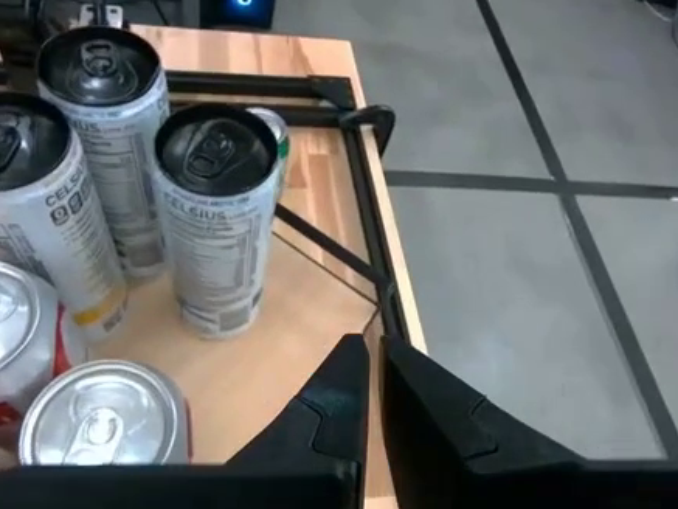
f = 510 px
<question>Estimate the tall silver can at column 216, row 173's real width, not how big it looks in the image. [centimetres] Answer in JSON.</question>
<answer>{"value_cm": 5.0}</answer>
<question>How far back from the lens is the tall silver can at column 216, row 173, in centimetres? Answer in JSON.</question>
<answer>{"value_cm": 21.2}</answer>
